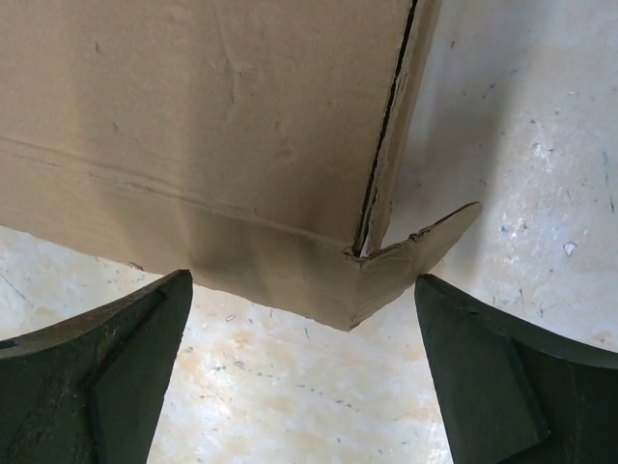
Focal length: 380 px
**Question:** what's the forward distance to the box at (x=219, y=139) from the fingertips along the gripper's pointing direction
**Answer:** 10 mm

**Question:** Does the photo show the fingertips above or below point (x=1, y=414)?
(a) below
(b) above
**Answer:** (b)

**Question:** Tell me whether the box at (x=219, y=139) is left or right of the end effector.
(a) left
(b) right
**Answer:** (a)

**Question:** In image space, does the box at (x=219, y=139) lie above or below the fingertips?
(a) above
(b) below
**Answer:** (a)

